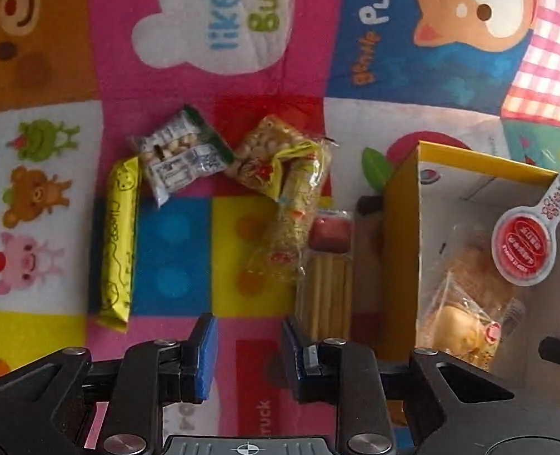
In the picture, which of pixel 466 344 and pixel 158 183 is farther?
pixel 158 183

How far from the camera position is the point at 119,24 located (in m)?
0.283

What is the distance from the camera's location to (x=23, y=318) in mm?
286

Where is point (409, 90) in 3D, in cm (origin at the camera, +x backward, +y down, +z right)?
(-36.7, -12.9, 12.4)

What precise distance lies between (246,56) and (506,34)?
0.817ft

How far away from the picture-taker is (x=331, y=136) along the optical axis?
36.2cm

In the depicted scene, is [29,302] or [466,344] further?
[29,302]

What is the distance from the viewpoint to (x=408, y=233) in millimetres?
283

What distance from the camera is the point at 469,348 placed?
0.245 meters

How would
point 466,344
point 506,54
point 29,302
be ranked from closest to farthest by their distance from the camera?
point 466,344 → point 29,302 → point 506,54

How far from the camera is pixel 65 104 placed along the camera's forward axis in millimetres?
323

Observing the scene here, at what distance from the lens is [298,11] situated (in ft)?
0.986

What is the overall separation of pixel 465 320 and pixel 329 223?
12.8cm

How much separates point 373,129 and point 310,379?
1.010 feet

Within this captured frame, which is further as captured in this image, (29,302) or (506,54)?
(506,54)

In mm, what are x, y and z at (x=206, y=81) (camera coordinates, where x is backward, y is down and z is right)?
(-336, -124, -61)

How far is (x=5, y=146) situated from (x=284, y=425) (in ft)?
1.152

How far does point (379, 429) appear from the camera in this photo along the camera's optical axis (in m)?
0.067

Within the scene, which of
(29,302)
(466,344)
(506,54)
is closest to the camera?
(466,344)

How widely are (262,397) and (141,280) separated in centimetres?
13.0

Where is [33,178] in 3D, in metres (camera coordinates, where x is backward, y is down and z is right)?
(-0.321, -0.044, -0.218)

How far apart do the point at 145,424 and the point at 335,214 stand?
0.275m

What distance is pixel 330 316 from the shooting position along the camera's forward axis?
11.64 inches
